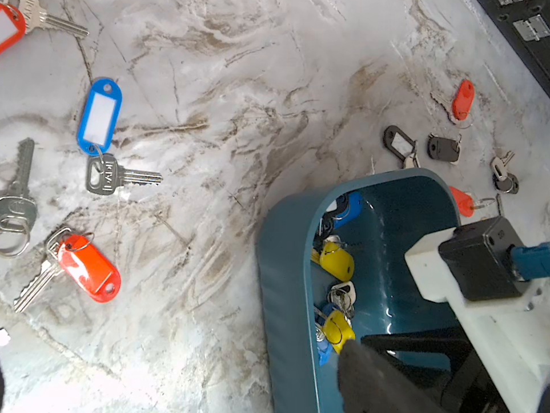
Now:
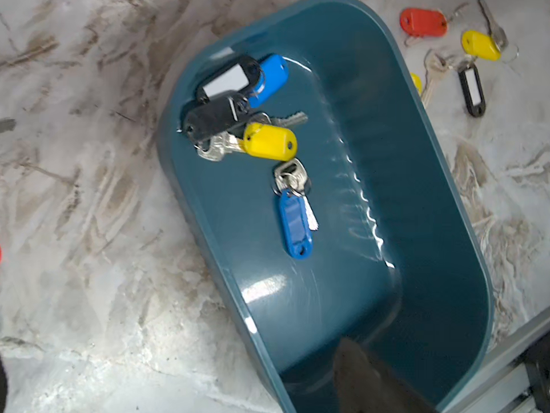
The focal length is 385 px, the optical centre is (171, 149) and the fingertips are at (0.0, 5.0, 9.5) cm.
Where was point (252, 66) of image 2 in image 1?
[342, 197]
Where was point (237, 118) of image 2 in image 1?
[321, 233]
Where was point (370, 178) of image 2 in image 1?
[400, 317]
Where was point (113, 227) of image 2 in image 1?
[206, 293]
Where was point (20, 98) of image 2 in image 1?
[170, 160]
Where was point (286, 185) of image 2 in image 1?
[338, 302]
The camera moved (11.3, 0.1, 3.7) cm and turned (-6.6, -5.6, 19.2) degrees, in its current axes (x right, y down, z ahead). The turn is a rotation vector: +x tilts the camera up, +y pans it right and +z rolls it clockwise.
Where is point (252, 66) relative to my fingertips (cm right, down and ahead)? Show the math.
In image 1: (342, 197)
Lens distortion: small
Corrected for the turn = (342, 197) rotated by (6.6, 5.6, -19.2) degrees = (388, 86)
Shift in x = 388 - 252 = 136 px
Pixels from centre = 388 - 171 = 217 px
Depth = (focal length * move right - pixels from centre * move ahead) / shift = (385 * 11.3 - 217 * 3.7) / 136 = (4350.5 - 802.9) / 136 = 3547.6 / 136 = 26.1 cm
Right of the camera ≈ 5.5 cm
Down from the camera ≈ -5.2 cm
From the fingertips = (right, down, depth) - fingertips = (5.5, -5.2, 26.1) - (0.0, 5.0, 9.5) = (5.5, -10.2, 16.6) cm
Between the fingers? no
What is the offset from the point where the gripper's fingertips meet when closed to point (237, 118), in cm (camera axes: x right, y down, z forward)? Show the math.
In image 1: (321, 233)
Lens distortion: small
Corrected for the turn = (321, 233) rotated by (6.6, 5.6, -19.2) degrees = (377, 129)
Shift in x = 377 - 237 = 140 px
Pixels from centre = 377 - 171 = 206 px
Depth = (focal length * move right - pixels from centre * move ahead) / shift = (385 * 11.3 - 206 * 3.7) / 140 = (4350.5 - 762.2) / 140 = 3588.3 / 140 = 25.6 cm
Right of the camera ≈ 4.4 cm
Down from the camera ≈ -1.9 cm
From the fingertips = (right, down, depth) - fingertips = (4.4, -1.9, 25.6) - (0.0, 5.0, 9.5) = (4.4, -6.9, 16.1) cm
Between the fingers? no
